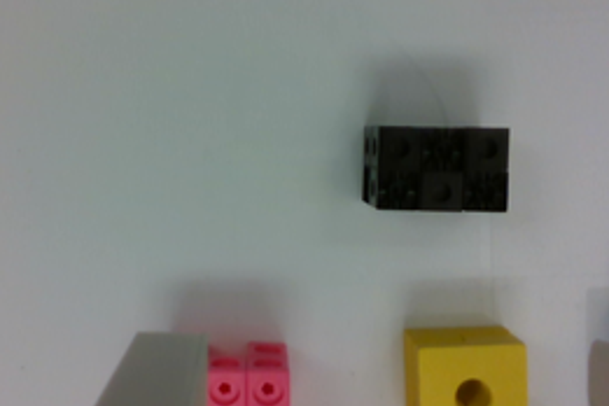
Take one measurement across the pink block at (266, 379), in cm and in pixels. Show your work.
True span ≈ 1.8 cm
Edge pixels: (248, 379), (288, 379)
Span in the image = 288 − 248 = 40 px
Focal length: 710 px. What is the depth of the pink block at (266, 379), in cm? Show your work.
Depth = focal length × true span ÷ span in the image = 710 × 1.8 ÷ 40 = 31.9 cm
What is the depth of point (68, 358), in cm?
36.1
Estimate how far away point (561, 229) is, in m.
0.36
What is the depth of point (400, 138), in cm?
32.0
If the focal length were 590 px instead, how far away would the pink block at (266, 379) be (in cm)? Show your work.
Depth = focal length × true span ÷ span in the image = 590 × 1.8 ÷ 40 = 26.6 cm
